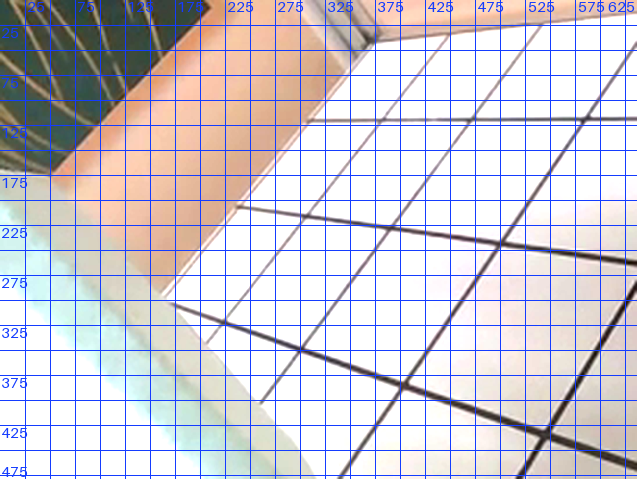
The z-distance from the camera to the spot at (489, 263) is 514mm.
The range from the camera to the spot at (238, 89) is 843mm.
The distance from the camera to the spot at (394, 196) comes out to 625mm.
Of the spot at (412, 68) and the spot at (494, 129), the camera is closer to the spot at (494, 129).
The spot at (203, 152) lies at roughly 828mm from the camera.
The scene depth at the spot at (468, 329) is 488mm.
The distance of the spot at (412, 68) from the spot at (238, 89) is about 179mm.
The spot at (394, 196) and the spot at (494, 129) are 81mm apart.
